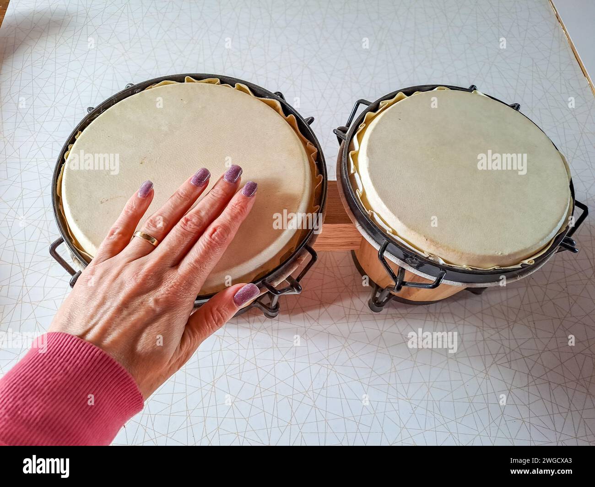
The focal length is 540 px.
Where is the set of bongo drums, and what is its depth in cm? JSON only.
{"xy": [383, 198], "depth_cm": 39.3}
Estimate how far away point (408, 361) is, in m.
0.51
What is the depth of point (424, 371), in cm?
50.4
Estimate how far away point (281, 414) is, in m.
0.48
